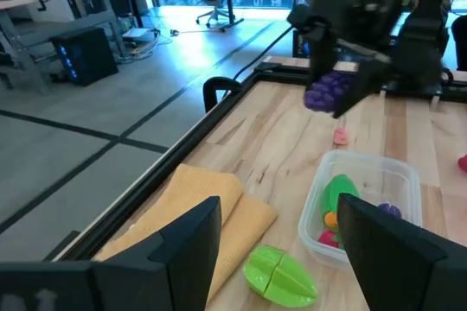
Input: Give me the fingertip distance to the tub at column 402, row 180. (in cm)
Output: 32.6 cm
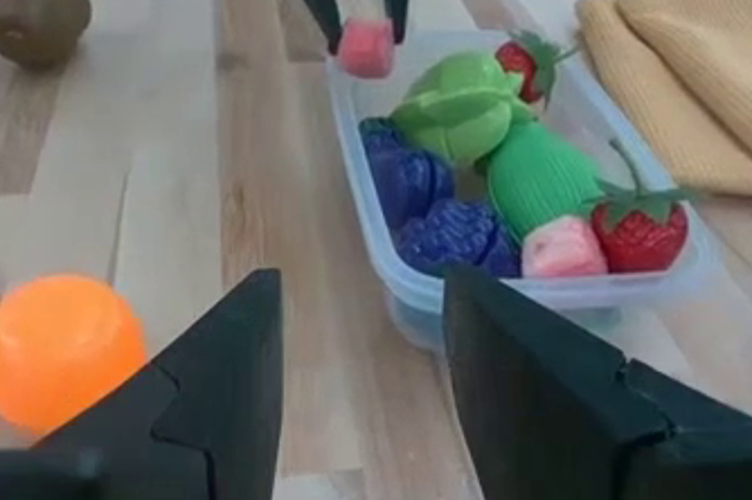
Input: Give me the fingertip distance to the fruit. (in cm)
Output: 21.9 cm
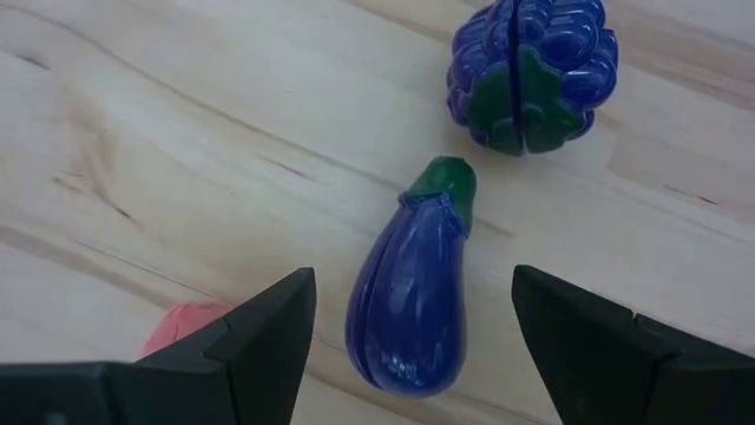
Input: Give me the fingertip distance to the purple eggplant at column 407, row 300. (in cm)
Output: 0.8 cm
